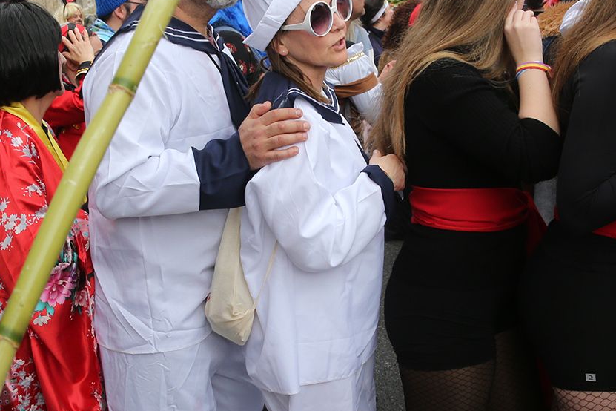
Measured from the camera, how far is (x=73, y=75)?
16.3 ft

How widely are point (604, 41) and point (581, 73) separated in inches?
3.7

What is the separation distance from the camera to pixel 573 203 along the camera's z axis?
2212 millimetres

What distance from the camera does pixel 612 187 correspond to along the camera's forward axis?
218 cm

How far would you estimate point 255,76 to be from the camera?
2640 millimetres

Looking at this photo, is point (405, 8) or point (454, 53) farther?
point (405, 8)

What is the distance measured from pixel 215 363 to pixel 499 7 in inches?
45.7

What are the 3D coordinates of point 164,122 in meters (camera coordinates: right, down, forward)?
(-0.35, -0.20, 2.37)

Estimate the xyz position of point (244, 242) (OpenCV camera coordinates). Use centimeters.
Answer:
(-16, 9, 238)

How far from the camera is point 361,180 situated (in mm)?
2351

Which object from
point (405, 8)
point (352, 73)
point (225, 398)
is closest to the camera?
point (225, 398)

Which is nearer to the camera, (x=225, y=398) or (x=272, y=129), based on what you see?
(x=272, y=129)

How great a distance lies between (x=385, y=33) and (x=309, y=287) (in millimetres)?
4689

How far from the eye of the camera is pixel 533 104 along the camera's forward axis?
2.30m

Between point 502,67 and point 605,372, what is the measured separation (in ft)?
2.57

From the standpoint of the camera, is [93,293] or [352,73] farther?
[352,73]

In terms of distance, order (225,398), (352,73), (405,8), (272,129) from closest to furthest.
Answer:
(272,129)
(225,398)
(352,73)
(405,8)

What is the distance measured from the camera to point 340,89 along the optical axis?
11.7 ft

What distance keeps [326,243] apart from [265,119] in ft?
1.03

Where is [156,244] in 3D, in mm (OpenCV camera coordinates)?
(-379, 97, 2388)

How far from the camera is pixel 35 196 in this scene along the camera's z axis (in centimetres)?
255

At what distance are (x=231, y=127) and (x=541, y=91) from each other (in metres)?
0.78

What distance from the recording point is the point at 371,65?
366cm
